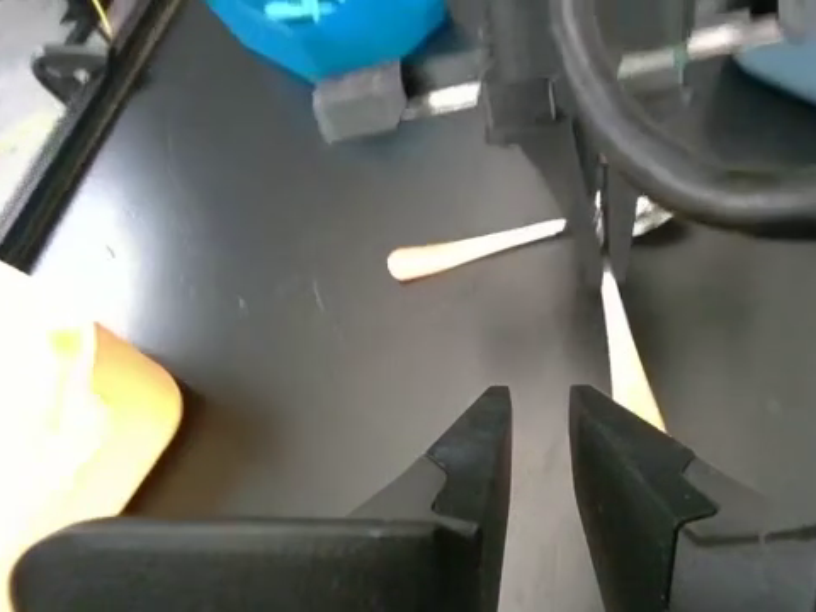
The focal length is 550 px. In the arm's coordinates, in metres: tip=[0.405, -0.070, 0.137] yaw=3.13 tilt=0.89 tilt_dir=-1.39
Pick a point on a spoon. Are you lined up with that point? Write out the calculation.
Spoon: at (415, 262)
Spot straight below the gripper: (589, 521)
Gap right in the image ≈ -0.083 m
Gap up in the image ≈ 0.140 m
Image right, in the arm's axes = (cos(yaw), sin(yaw)) = (cos(3.13), sin(3.13)) = (-1.000, 0.012)
Image up, in the arm's axes = (-sin(yaw), cos(yaw)) = (-0.012, -1.000)
Move = gap right × image right + gap up × image up = -0.083 × (-1.000, 0.012) + 0.140 × (-0.012, -1.000) = (0.081, -0.141) m
Target = tip + move = (0.405, -0.070) + (0.081, -0.141) = (0.486, -0.211) m
Distance to move = √(0.081² + (-0.141)²) = 0.163 m
Lined up (within 0.02 m)? 0.163 ≥ 0.02, so no
